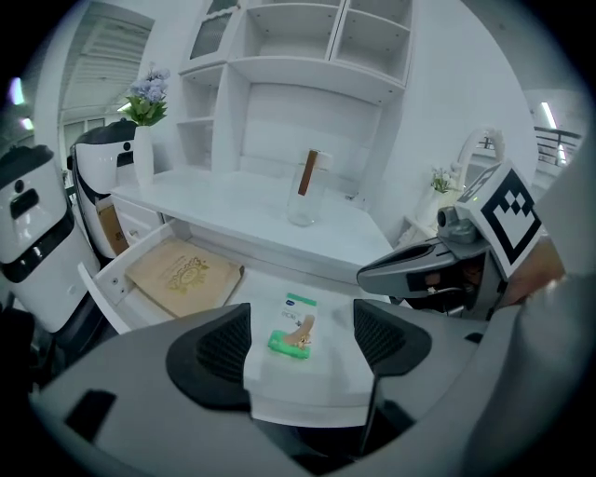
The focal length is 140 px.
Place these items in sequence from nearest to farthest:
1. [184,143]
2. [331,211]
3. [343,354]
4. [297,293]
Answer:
1. [343,354]
2. [297,293]
3. [331,211]
4. [184,143]

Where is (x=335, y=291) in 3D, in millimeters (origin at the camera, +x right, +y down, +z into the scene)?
(95, 142, 346)

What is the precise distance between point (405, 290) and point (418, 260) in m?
0.032

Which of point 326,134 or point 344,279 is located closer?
point 344,279

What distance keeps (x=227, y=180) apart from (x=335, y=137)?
57.3 cm

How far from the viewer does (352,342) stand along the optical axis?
9.37 inches

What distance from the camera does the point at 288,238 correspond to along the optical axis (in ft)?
0.878

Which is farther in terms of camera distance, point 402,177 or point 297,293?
point 402,177

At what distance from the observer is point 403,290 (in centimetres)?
11.5

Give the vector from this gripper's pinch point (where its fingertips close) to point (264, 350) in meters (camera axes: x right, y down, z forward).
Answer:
(-0.067, 0.144, 0.090)

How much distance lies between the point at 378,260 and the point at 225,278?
0.270m

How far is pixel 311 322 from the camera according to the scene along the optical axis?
0.252 metres

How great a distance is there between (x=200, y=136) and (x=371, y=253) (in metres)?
1.026

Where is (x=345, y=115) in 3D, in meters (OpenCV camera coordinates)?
(0.234, -0.622, 0.565)

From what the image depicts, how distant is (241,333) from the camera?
68 millimetres

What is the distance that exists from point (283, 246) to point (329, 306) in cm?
18.4

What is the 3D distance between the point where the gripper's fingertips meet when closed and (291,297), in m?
0.215

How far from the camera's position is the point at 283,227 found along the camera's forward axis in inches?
11.74

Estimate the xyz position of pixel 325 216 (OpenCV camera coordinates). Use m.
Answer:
(0.077, -0.059, 0.403)

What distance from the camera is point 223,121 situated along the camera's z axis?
475mm

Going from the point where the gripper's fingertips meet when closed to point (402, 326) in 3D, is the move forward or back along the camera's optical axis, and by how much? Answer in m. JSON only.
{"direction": "back", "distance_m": 0.062}

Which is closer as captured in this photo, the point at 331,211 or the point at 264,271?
the point at 264,271

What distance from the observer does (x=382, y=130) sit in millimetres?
505

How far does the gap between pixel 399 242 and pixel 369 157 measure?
1.844 ft

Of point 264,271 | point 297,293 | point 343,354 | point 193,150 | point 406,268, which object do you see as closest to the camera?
point 406,268

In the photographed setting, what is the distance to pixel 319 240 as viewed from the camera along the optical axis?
28.8cm

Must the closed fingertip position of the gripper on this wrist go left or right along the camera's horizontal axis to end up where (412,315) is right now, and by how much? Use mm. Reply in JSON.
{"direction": "right", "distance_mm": 48}
